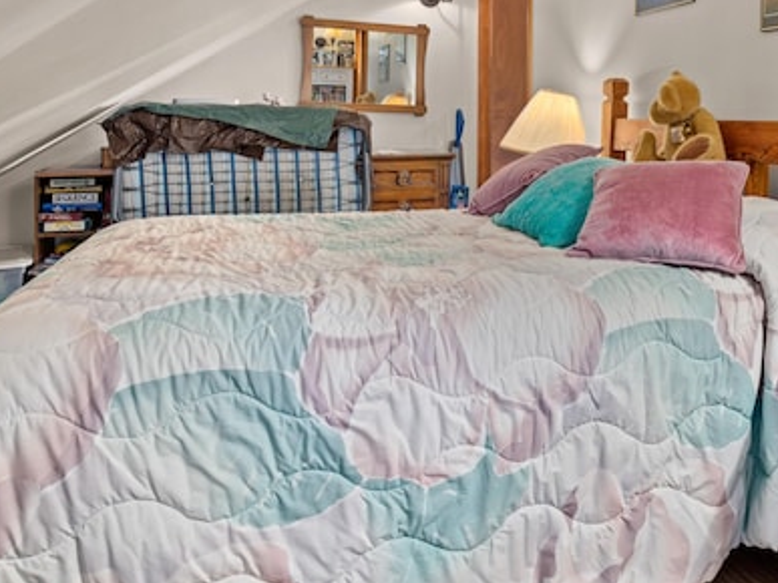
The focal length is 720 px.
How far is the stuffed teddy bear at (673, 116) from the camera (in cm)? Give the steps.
Endpoints: (633, 148), (725, 148)
True size: about 29.6 cm
Size in pixels = 725 - 633 = 92 px
Distance from the camera = focal length * true size / size in pixels = 720 * 29.6 / 92 = 231.7 cm
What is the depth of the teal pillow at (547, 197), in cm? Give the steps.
Endpoints: (599, 155), (551, 248)
True size: about 31.2 cm
Size in pixels = sqrt((599 - 551)^2 + (248 - 155)^2) = 105 px
Distance from the camera = focal length * true size / size in pixels = 720 * 31.2 / 105 = 213.9 cm
